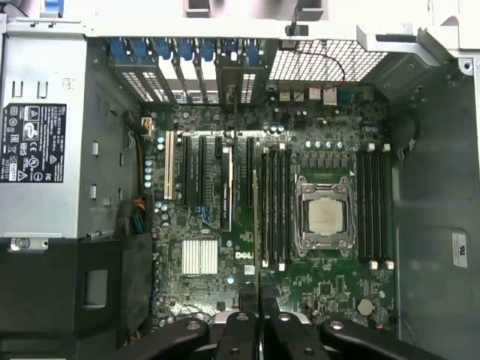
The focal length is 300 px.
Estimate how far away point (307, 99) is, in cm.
37.2
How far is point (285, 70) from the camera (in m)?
0.330
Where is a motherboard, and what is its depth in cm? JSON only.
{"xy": [271, 194], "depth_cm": 38.0}
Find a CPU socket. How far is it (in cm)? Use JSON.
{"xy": [324, 225], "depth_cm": 37.4}
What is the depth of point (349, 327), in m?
0.106
